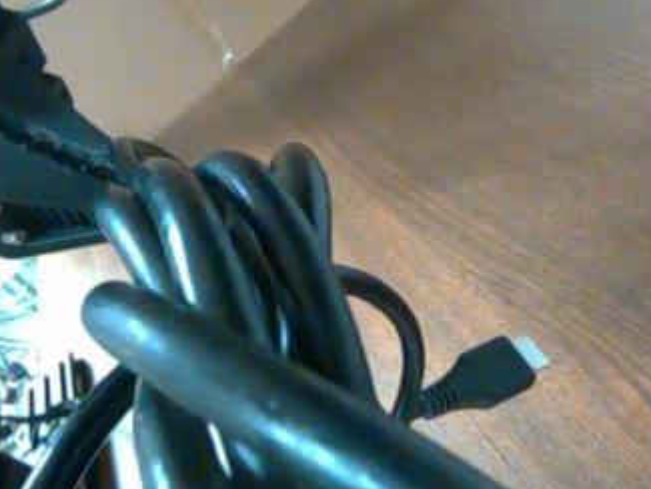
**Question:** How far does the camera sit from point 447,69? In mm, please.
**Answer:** 607

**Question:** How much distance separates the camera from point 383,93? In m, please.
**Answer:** 0.650

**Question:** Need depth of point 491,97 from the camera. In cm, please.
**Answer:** 53.9

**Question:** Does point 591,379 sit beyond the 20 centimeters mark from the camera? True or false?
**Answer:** True.

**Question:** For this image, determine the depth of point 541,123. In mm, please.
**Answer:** 484

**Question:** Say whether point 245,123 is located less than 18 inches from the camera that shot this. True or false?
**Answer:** False.

